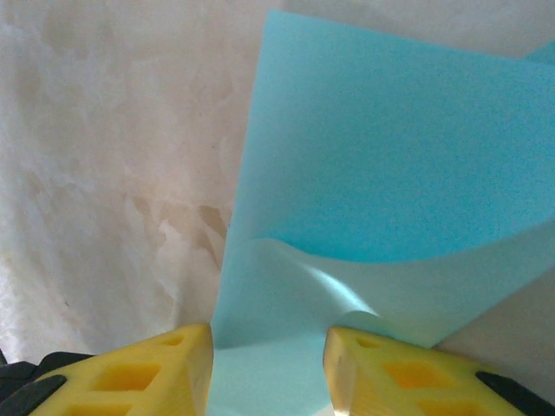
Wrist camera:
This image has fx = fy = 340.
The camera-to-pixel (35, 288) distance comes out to 22.1 cm.
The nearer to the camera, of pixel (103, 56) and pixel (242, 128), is pixel (242, 128).
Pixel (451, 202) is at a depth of 6.6 cm.
